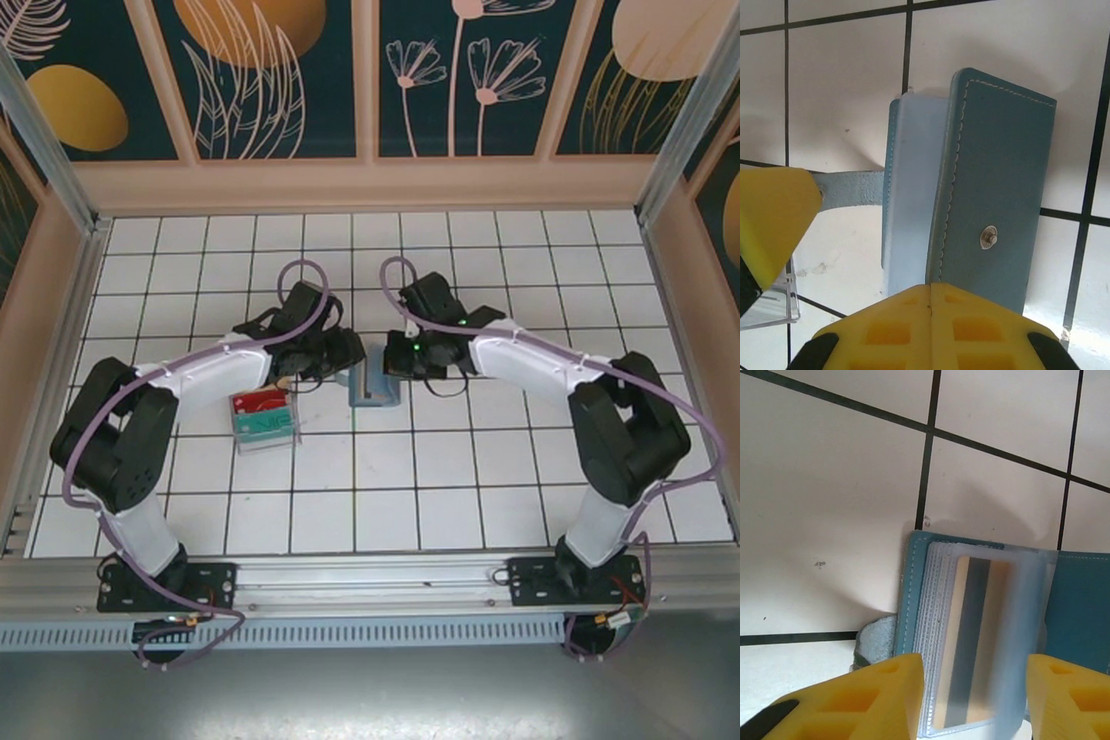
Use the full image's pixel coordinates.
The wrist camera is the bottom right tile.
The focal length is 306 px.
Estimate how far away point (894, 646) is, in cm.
14.1
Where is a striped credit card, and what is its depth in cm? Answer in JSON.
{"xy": [970, 639], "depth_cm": 12.9}
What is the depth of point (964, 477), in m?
0.159
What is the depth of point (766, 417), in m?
0.113
